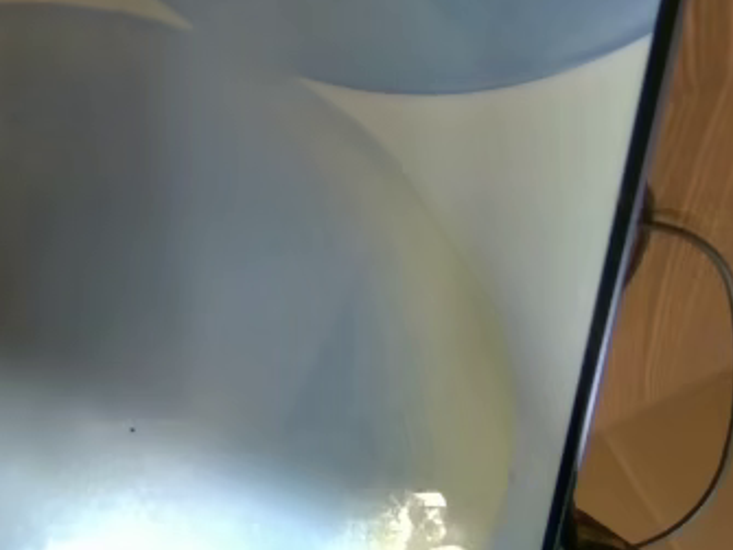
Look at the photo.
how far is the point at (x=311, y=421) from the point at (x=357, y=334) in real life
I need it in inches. Best guess: 0.4 in.
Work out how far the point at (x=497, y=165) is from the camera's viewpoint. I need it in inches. 2.7 in from the camera.
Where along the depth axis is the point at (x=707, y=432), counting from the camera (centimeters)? Approximately 82.7 cm.
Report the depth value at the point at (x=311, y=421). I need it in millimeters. 75 mm, roughly.
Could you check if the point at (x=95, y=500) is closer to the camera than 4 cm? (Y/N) N
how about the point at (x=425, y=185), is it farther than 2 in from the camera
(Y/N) Y
